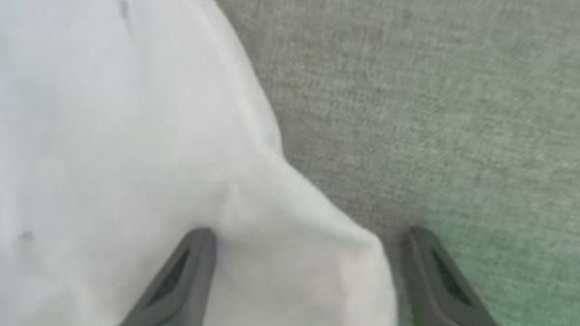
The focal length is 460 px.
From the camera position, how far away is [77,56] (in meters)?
0.104

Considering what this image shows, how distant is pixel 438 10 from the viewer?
10.0 cm

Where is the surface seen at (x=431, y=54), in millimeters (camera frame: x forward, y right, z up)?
(99, 30, 23)

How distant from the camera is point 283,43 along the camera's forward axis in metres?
0.102

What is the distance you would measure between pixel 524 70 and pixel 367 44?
34mm

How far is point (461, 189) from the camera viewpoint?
0.097m

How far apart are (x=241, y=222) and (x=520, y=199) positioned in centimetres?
5.8

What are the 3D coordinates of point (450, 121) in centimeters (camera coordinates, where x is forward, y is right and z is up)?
(9.8, 3.4, 0.9)

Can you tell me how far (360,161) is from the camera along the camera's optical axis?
0.099 metres

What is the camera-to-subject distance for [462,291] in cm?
8.1

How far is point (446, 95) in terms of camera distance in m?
0.099

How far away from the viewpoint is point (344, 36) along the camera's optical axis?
0.332ft

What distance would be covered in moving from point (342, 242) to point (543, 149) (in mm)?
47

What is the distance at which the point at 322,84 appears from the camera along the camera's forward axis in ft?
0.331

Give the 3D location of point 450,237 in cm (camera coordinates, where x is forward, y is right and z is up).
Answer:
(9.7, 3.4, -1.6)

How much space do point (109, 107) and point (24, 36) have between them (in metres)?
0.026

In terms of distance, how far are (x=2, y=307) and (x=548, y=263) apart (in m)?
0.118
